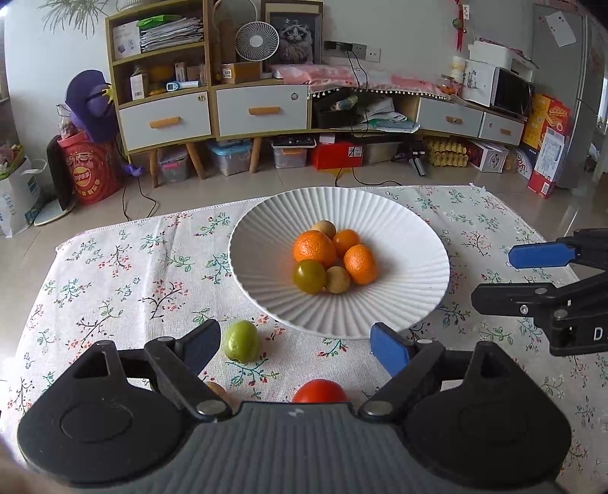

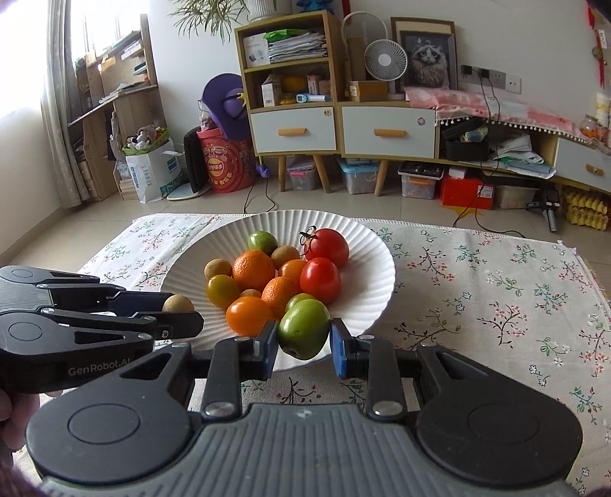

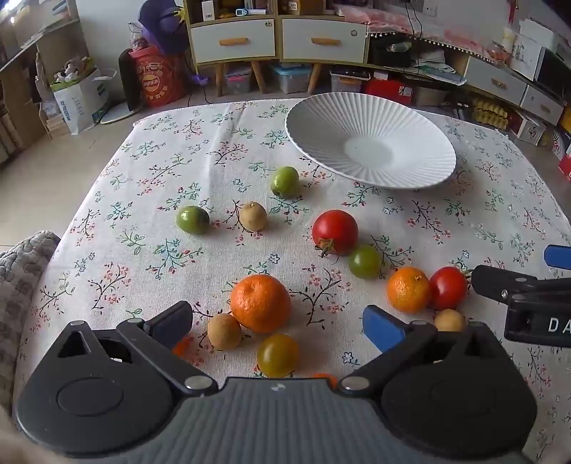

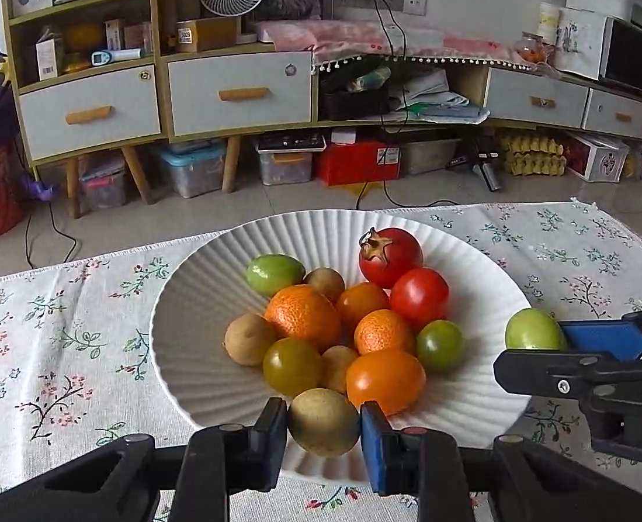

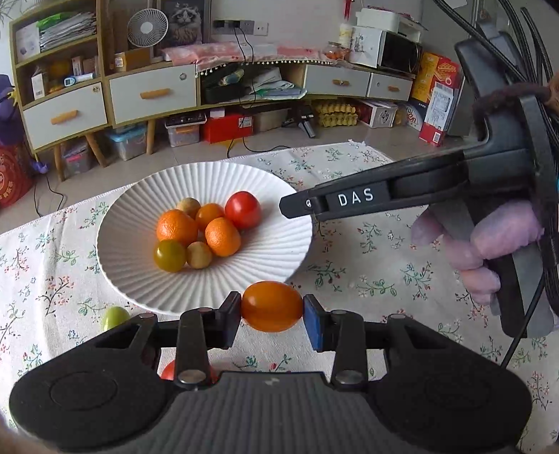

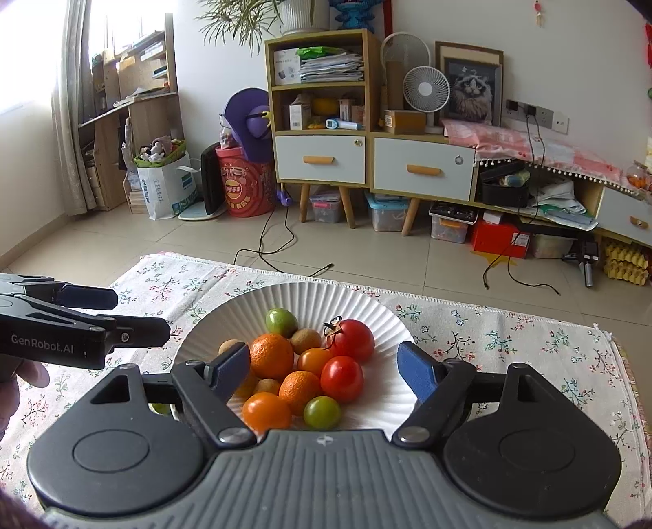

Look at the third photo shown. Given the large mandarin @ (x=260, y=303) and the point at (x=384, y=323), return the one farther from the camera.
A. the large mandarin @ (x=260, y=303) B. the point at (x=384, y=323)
A. the large mandarin @ (x=260, y=303)
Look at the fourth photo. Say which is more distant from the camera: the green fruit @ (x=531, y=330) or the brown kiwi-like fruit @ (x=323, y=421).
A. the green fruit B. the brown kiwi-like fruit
A. the green fruit
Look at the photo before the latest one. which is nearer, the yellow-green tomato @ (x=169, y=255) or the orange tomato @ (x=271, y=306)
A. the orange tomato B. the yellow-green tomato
A. the orange tomato
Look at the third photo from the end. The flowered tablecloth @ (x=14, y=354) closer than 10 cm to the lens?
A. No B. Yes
A. No
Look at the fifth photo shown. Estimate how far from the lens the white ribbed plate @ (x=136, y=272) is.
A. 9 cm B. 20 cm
B. 20 cm
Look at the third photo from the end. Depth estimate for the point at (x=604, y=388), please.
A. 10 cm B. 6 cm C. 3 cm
A. 10 cm
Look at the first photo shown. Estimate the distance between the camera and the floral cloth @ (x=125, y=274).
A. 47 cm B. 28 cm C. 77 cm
B. 28 cm
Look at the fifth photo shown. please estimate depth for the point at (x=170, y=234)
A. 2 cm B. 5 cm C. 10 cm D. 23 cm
D. 23 cm
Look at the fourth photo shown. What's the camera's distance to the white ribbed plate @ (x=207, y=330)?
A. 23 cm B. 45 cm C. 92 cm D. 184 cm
A. 23 cm
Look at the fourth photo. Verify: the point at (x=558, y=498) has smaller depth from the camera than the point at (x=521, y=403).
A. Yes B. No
A. Yes
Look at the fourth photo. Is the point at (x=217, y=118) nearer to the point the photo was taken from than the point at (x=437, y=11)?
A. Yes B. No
A. Yes
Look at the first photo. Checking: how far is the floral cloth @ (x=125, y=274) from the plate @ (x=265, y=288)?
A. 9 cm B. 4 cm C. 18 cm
C. 18 cm
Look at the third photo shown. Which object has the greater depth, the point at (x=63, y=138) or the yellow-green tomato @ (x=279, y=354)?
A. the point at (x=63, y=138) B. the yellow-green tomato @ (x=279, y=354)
A. the point at (x=63, y=138)
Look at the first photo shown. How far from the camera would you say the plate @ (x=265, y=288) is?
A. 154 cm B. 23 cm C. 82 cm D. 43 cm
B. 23 cm
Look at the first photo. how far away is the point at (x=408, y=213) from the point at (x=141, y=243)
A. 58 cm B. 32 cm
B. 32 cm
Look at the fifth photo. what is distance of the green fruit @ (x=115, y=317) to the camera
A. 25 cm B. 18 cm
B. 18 cm
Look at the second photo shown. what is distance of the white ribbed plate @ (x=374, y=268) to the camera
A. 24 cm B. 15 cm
A. 24 cm
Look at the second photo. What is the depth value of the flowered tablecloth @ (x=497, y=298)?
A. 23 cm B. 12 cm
A. 23 cm
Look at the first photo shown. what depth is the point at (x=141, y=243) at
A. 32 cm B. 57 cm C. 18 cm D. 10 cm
A. 32 cm
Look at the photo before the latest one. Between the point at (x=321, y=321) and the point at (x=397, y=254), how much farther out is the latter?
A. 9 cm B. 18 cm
B. 18 cm
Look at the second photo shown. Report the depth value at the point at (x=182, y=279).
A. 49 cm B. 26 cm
B. 26 cm
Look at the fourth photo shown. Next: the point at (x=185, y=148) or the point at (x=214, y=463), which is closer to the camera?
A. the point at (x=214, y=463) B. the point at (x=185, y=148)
A. the point at (x=214, y=463)
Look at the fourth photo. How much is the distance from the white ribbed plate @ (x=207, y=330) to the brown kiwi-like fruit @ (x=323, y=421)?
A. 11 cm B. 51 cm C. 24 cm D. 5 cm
A. 11 cm
